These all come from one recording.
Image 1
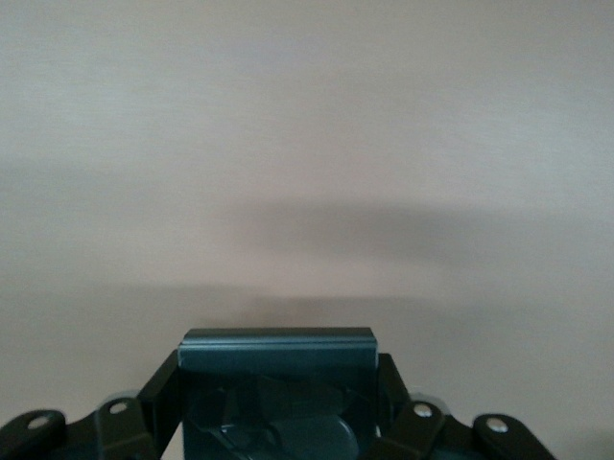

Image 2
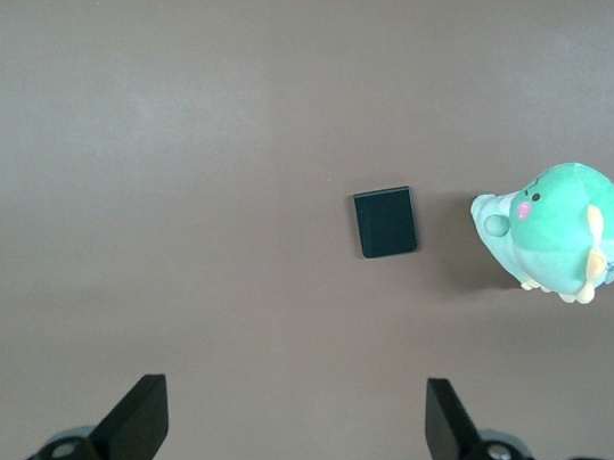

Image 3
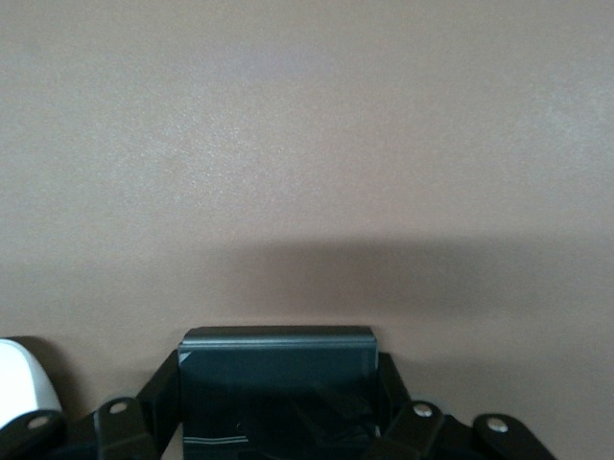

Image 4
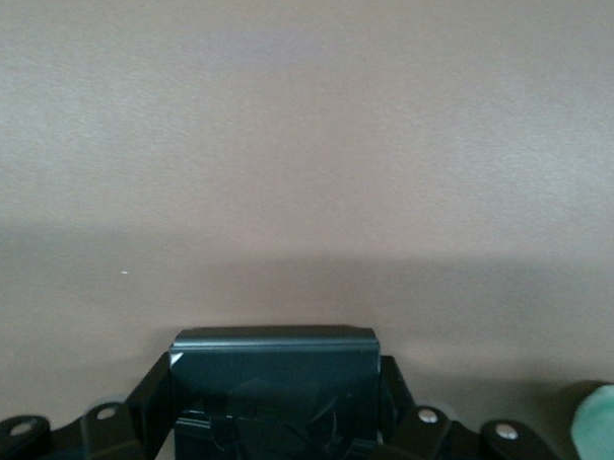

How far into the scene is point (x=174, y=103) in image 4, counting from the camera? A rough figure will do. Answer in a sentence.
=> Along the camera's viewing axis, point (x=174, y=103) in image 4 is 6 in out.
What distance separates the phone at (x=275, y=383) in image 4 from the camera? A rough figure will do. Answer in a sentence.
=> The depth of the phone at (x=275, y=383) in image 4 is 5 in.
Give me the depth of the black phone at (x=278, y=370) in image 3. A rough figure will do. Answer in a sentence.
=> The z-distance from the camera to the black phone at (x=278, y=370) in image 3 is 5 in.
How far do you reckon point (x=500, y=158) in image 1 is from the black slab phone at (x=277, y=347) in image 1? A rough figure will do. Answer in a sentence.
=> The black slab phone at (x=277, y=347) in image 1 lies at a distance from point (x=500, y=158) in image 1 of about 7 in.
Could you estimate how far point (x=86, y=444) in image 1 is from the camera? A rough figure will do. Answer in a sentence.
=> The range from the camera to point (x=86, y=444) in image 1 is 4 in.
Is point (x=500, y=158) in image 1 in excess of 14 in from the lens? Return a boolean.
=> false
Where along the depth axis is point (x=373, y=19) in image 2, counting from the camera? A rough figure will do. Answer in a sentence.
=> Along the camera's viewing axis, point (x=373, y=19) in image 2 is 21 in out.
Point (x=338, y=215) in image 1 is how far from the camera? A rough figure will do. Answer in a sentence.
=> From the look of it, point (x=338, y=215) in image 1 is 9 in from the camera.
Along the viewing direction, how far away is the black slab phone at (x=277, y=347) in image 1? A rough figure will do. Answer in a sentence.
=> The range from the camera to the black slab phone at (x=277, y=347) in image 1 is 5 in.
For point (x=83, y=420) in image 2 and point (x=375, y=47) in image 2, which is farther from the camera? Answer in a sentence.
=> From the camera's viewpoint, the farther of point (x=83, y=420) in image 2 and point (x=375, y=47) in image 2 is point (x=83, y=420) in image 2.
